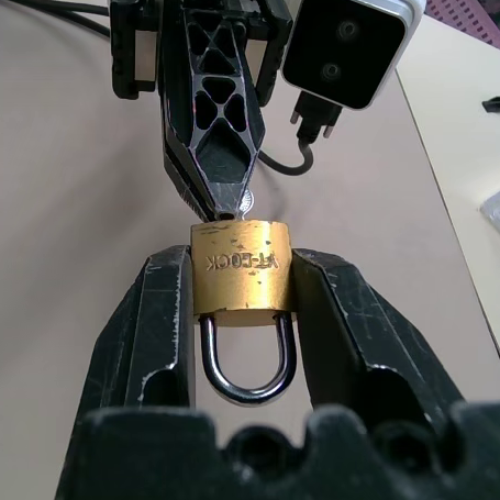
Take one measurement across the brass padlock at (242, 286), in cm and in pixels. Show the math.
Actual size: about 4.0 cm
Edges: (240, 221), (248, 405)
Size in the image = sqrt((248 - 240)^2 + (405 - 221)^2) = 184 px
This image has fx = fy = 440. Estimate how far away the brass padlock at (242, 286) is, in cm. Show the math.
Distance = focal length * actual size / size in the image = 440 * 4.0 / 184 = 9.6 cm
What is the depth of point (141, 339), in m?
0.07
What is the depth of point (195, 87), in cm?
12.9
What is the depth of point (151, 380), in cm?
6.2
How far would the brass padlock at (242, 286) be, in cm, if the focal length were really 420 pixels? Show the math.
Distance = focal length * actual size / size in the image = 420 * 4.0 / 184 = 9.1 cm
